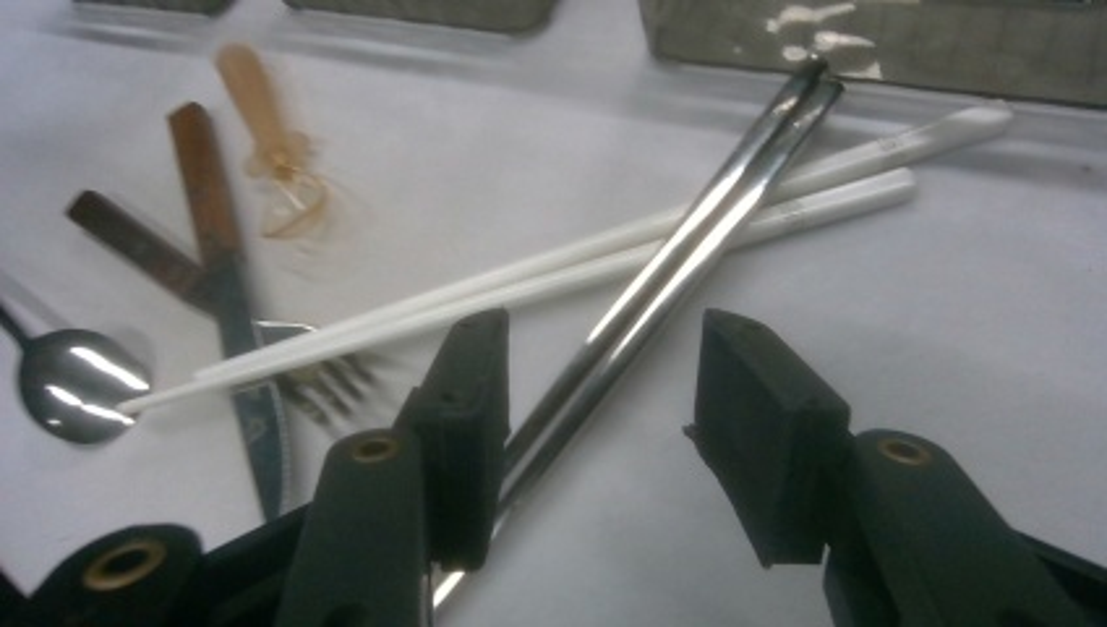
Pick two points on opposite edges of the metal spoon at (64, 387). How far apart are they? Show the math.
Actual size ~ 3.7 cm
Opposite edges: (52, 433), (80, 330)
Size in the image = sqrt((80 - 52)**2 + (433 - 330)**2) = 107 px
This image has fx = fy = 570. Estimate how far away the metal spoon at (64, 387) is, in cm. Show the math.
Distance from the camera = focal length * actual size / size in the image = 570 * 3.7 / 107 = 19.7 cm
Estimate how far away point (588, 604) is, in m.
0.134
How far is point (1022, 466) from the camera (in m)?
0.119
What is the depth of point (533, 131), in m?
0.197
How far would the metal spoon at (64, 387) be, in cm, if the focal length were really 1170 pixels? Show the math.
Distance from the camera = focal length * actual size / size in the image = 1170 * 3.7 / 107 = 40.5 cm
